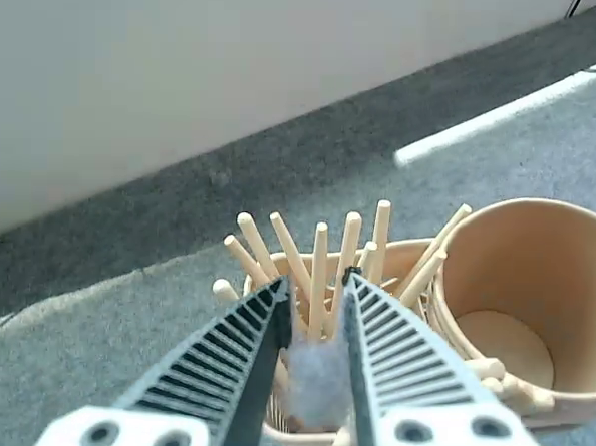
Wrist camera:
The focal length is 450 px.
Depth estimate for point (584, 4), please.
22.1 inches
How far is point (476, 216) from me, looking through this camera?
6.7 inches
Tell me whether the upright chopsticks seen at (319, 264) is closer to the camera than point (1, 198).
yes
